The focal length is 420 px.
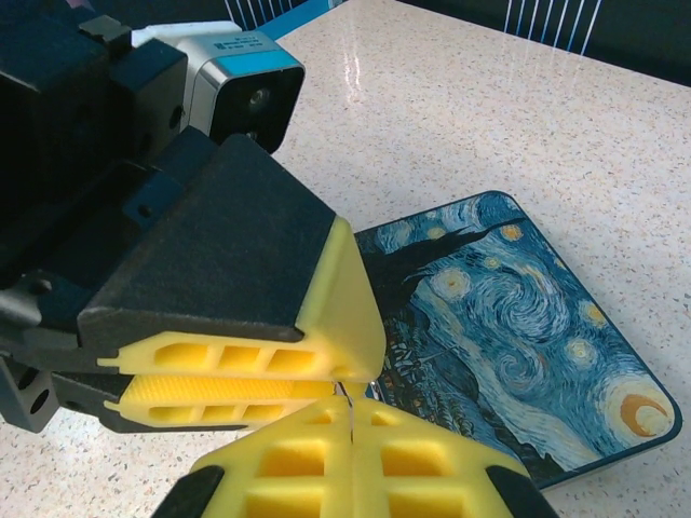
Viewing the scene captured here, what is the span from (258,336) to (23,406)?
0.213 ft

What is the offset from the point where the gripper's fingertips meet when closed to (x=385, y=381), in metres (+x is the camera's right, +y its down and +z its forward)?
(0.019, 0.028, 0.130)

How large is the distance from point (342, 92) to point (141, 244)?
1.630 feet

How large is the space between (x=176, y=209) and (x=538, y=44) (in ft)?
1.930

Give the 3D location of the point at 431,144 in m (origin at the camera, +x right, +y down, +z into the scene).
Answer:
(0.089, -0.126, 0.445)

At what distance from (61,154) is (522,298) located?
0.226m

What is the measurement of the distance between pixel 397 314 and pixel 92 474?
0.786 ft

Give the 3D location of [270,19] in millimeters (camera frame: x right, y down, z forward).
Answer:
(-128, -408, 703)

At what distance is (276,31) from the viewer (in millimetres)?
671

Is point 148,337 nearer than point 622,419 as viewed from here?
Yes

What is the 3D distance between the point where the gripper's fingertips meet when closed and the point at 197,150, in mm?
75

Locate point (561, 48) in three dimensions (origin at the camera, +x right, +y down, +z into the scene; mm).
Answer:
(276, -277, 538)

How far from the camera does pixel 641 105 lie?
43.6 cm

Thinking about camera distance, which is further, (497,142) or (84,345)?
(497,142)

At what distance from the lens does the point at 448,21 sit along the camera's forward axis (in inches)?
23.60

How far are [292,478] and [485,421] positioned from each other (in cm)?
16.8

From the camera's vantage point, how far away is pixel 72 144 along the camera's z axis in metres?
0.079

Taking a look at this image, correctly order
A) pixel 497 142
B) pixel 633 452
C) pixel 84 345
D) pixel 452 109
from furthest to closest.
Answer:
1. pixel 452 109
2. pixel 497 142
3. pixel 633 452
4. pixel 84 345

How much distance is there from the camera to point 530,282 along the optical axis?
0.245 m

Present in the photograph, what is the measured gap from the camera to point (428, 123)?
46.7cm

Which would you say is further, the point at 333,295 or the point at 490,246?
the point at 490,246

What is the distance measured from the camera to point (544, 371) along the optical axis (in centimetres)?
21.4

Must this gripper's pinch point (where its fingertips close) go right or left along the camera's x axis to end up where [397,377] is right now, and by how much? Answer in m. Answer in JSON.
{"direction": "right", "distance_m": 0.025}

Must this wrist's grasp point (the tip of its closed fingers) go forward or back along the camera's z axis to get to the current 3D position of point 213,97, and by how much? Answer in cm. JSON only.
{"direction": "forward", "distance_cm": 3.9}

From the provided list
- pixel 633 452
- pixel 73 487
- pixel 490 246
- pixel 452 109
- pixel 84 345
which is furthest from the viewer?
pixel 452 109

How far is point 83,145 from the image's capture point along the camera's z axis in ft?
0.271

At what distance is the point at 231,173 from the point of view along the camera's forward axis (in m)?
0.096
